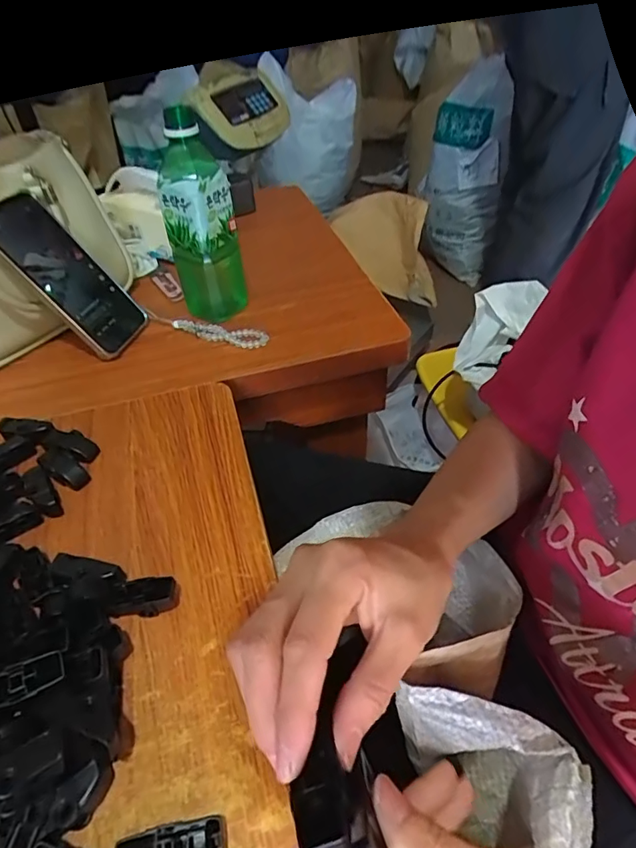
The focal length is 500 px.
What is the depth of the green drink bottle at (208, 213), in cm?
52.3
